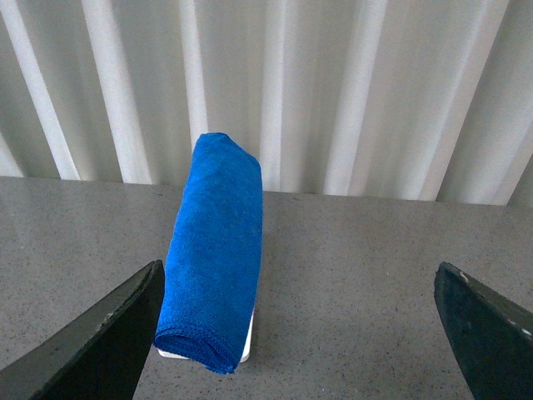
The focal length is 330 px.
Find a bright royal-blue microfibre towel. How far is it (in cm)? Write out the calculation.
Position in the image: (213, 258)
Endpoints: (170, 245), (260, 259)
Span in the image = √((260 − 170)² + (259 − 245)²) = 91 px
Real span ≈ 8.9 cm
Depth = focal length × real span / span in the image = 330 × 8.9 / 91 = 32.3 cm
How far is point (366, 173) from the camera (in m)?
0.70
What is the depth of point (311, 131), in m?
0.66
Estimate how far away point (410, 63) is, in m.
0.58
